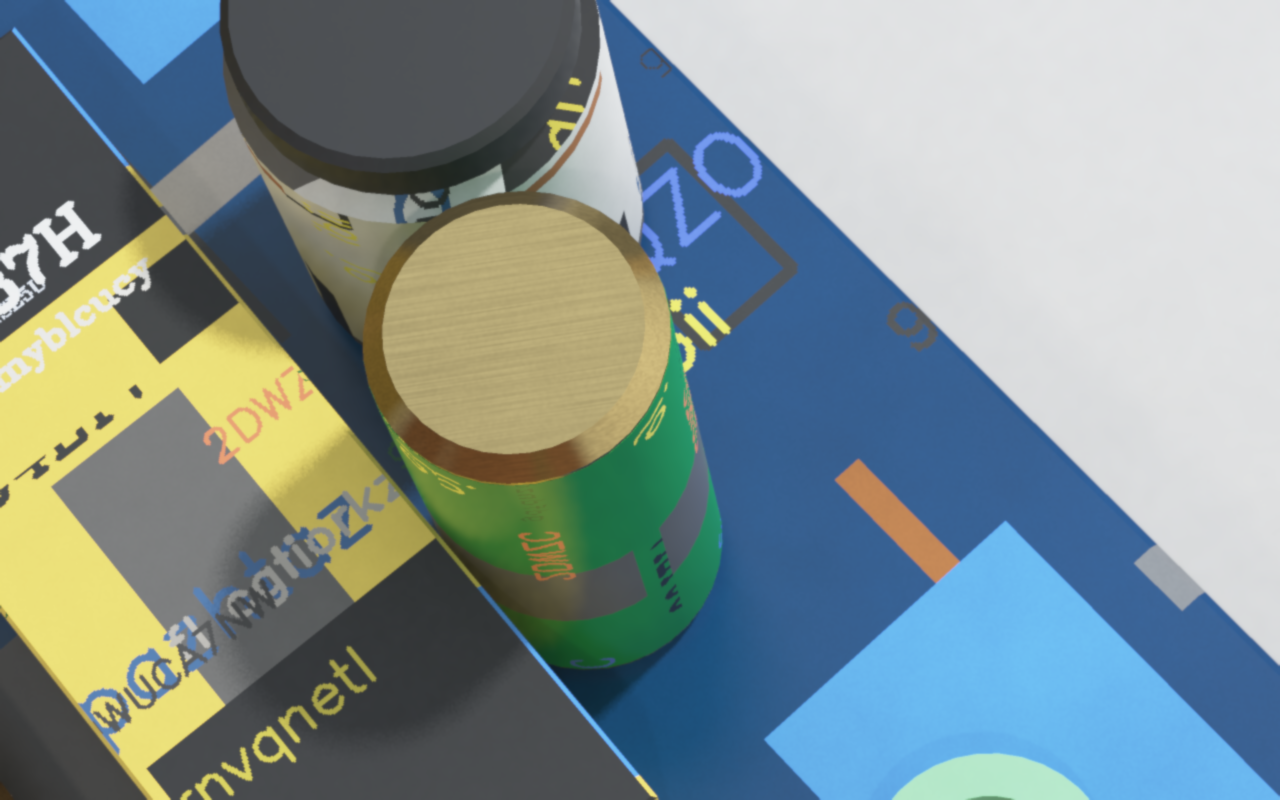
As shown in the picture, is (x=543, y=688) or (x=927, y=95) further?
(x=927, y=95)

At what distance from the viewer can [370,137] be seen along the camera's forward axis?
70.7 centimetres

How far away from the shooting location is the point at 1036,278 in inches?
66.34

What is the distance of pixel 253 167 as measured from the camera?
83.3 cm

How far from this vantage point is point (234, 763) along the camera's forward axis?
2.345 feet

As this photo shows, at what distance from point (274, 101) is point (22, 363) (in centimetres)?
7.6

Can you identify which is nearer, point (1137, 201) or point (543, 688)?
point (543, 688)

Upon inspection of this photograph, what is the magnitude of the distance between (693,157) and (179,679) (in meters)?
0.174

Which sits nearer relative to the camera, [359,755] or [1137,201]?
[359,755]

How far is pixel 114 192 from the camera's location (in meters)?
0.752

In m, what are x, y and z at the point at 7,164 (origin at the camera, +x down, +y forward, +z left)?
(-0.045, 0.756, 0.120)

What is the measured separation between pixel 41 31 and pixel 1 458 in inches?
5.61

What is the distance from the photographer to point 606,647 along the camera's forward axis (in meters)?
0.773

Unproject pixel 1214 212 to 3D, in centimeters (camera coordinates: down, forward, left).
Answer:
(-8.0, 168.7, -24.4)

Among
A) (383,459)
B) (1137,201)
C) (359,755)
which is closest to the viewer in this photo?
(359,755)

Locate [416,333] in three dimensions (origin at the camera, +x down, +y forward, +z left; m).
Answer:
(-0.011, 0.675, 0.038)

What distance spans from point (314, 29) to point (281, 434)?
76 millimetres

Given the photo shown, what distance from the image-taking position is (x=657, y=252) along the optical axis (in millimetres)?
819

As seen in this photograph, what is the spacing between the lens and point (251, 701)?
2.356 ft

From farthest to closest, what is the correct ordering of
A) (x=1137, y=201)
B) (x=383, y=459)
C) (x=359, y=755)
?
(x=1137, y=201) > (x=383, y=459) > (x=359, y=755)

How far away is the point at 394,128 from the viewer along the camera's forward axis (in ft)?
2.319

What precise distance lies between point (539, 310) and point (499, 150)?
48 mm

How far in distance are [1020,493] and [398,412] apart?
171 millimetres
